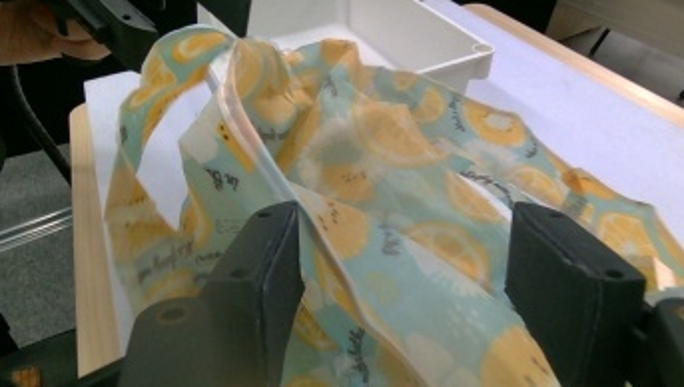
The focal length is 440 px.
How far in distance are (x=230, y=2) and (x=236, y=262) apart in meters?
0.173

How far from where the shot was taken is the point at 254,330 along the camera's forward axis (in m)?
0.070

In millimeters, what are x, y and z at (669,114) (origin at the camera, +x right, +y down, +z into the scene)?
(326, -79, 414)

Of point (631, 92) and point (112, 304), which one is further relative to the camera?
point (631, 92)

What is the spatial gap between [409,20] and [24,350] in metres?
0.503

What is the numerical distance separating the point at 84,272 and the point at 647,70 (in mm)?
2021

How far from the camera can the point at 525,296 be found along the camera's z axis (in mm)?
89

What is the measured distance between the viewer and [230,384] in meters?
0.072

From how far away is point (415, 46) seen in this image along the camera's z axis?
0.453 meters

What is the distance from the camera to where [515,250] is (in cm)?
9.4

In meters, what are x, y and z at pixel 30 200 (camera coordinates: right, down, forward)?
(-1.027, 0.024, 1.485)

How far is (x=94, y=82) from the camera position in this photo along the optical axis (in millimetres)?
521

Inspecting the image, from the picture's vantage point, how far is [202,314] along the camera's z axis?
0.065 m

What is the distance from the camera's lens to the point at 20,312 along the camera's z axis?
3.862 ft

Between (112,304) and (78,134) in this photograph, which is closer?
(112,304)

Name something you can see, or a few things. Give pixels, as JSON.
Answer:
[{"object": "cloth", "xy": [393, 138]}]

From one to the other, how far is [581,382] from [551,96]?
1.414ft

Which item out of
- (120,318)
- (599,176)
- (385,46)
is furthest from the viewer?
(385,46)
